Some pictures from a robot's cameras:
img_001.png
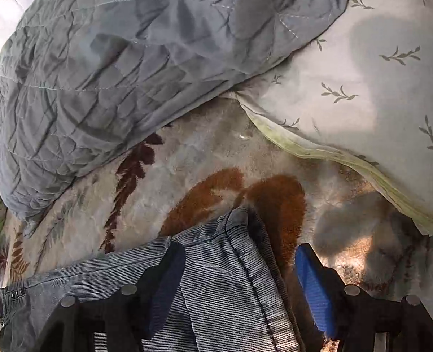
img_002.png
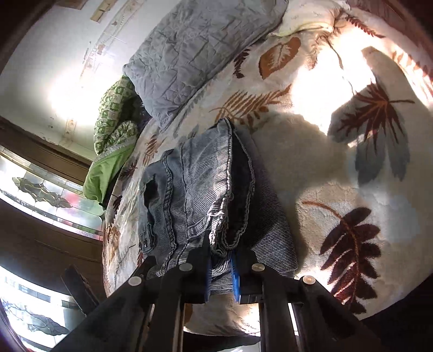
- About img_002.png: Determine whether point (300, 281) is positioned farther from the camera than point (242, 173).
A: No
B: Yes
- A: No
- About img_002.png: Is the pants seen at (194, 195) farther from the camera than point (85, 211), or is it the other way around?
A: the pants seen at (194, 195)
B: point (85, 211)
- B: point (85, 211)
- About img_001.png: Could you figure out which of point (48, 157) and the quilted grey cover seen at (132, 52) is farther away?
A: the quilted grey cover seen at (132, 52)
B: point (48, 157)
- B: point (48, 157)
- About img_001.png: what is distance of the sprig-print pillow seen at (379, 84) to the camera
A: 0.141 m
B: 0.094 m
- B: 0.094 m
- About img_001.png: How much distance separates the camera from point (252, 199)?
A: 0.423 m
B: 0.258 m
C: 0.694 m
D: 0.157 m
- D: 0.157 m
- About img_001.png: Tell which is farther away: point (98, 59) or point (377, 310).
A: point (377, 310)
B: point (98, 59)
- B: point (98, 59)
